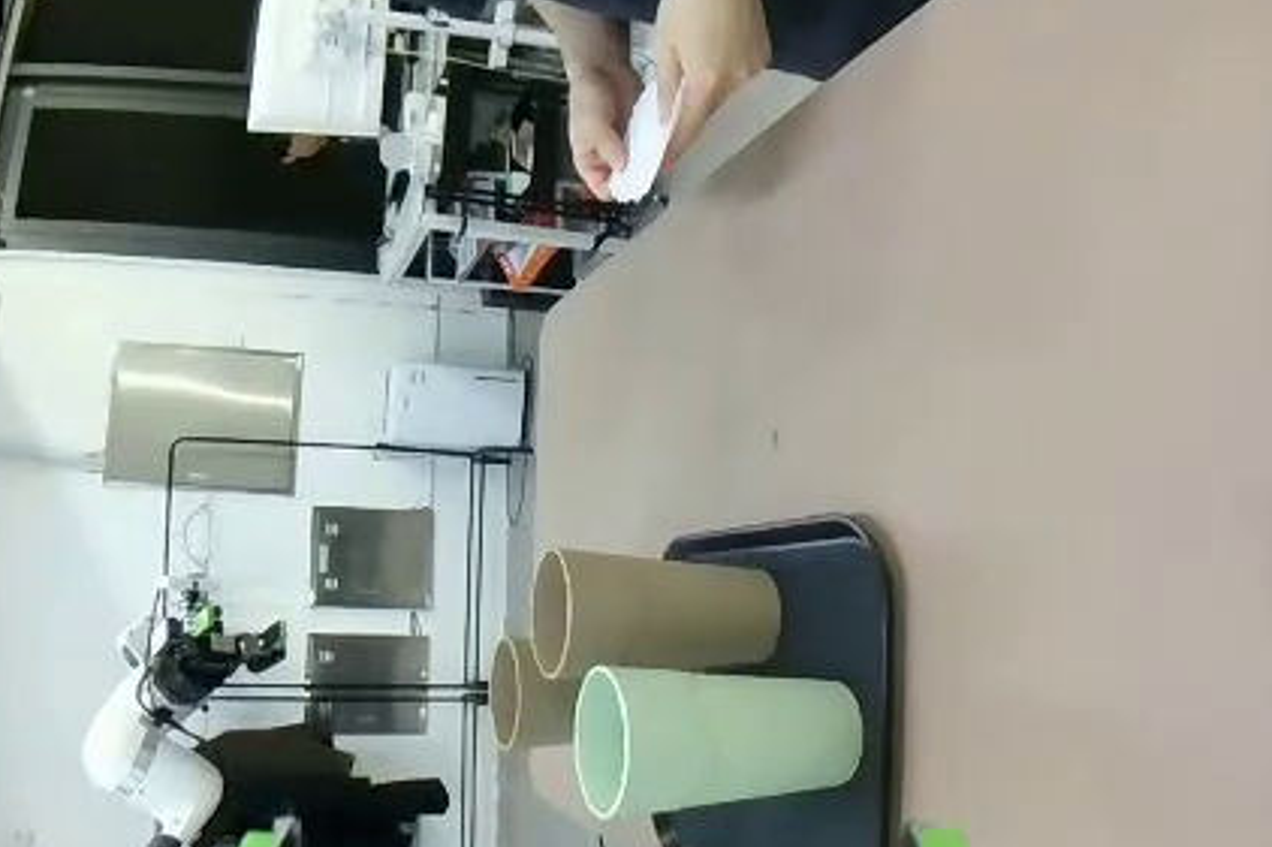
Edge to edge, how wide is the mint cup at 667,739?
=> Close to 7.3 centimetres.
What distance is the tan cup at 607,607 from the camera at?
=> Its depth is about 68.1 centimetres.
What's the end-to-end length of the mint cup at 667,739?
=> I'd guess 17.2 centimetres.
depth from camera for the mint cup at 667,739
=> Looks like 57.9 centimetres.
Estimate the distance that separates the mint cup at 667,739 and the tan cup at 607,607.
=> They're about 12.5 centimetres apart.
